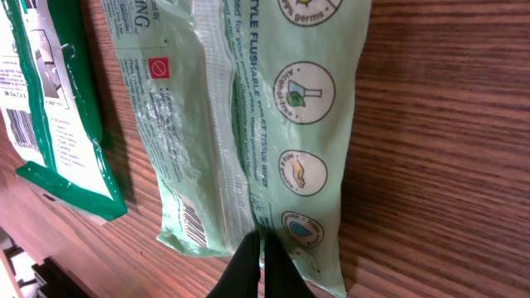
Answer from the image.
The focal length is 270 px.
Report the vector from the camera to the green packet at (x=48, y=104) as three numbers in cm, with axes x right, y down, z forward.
[-13.7, -2.8, 17.1]
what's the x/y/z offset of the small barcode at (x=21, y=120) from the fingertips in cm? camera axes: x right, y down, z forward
[-17.9, -5.6, 10.2]
